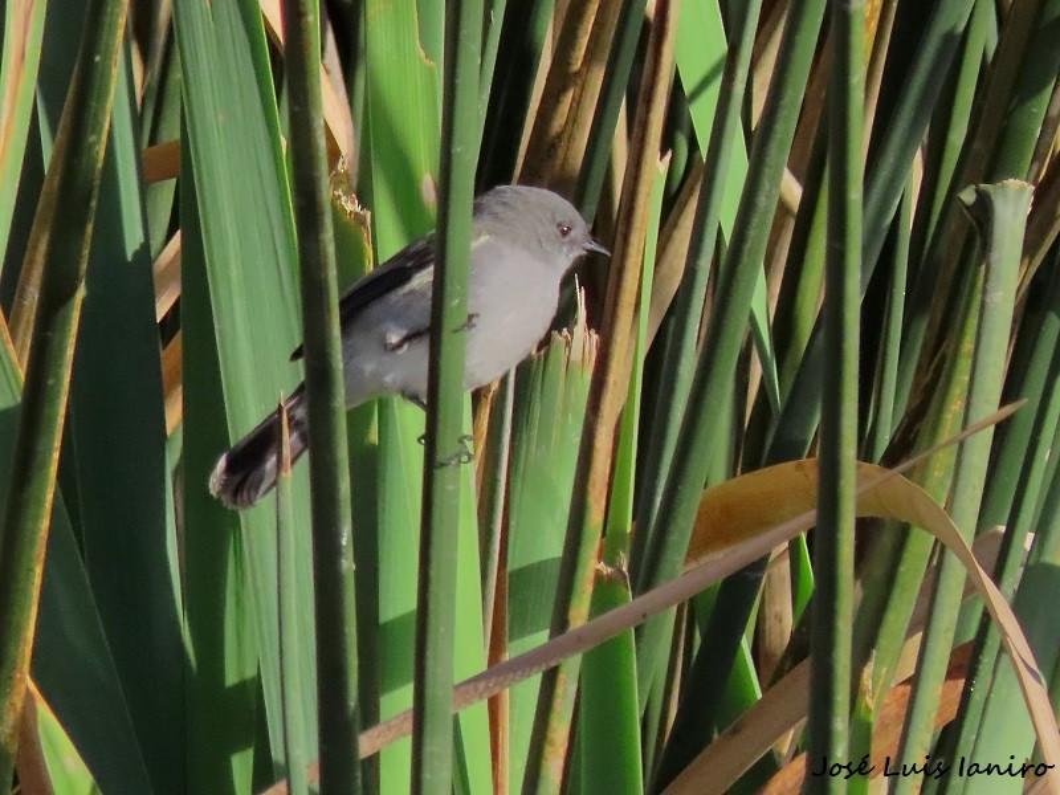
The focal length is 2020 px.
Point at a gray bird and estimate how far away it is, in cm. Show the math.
Location: (404, 321)
Edge pixels: (210, 488), (575, 213)
Size in pixels = sqrt((575 - 210)**2 + (488 - 213)**2) = 457 px
Physical size ~ 11.3 cm
Depth = focal length * physical size / size in pixels = 2020 * 11.3 / 457 = 49.9 cm
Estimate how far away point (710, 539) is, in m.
0.407
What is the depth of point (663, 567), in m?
0.379
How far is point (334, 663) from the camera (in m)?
0.293
